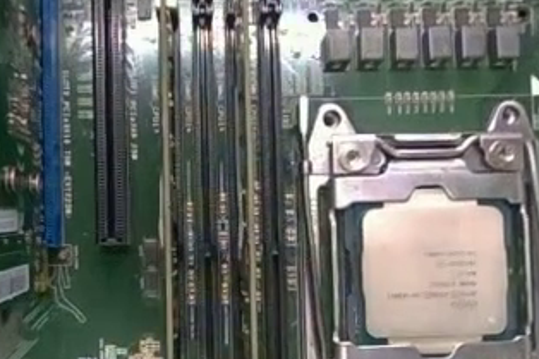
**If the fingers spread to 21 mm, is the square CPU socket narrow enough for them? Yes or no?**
No.

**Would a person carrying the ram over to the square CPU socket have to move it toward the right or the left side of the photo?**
Right.

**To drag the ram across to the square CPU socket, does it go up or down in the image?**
Down.

